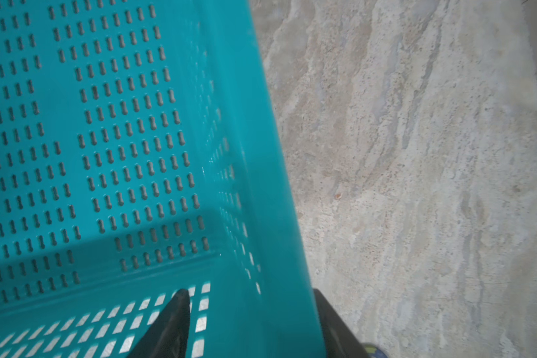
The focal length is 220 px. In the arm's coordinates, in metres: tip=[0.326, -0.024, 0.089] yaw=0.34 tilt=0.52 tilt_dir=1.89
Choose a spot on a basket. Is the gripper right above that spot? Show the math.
Basket: at (114, 190)
Spot straight below the gripper: (247, 245)
Error right in the image ≈ -0.100 m
Error up in the image ≈ 0.040 m
Image right, in the arm's axes = (cos(yaw), sin(yaw)) = (cos(0.34), sin(0.34)) = (0.943, 0.333)
Image up, in the arm's axes = (-sin(yaw), cos(yaw)) = (-0.333, 0.943)
Move = error right * image right + error up * image up = -0.100 * (0.943, 0.333) + 0.040 * (-0.333, 0.943) = (-0.108, 0.004) m
Target = tip + move = (0.326, -0.024) + (-0.108, 0.004) = (0.218, -0.020) m
Length of the move = sqrt((-0.108)^2 + 0.004^2) = 0.108 m
Lined up (within 0.02 m)? 0.108 >= 0.02, so no
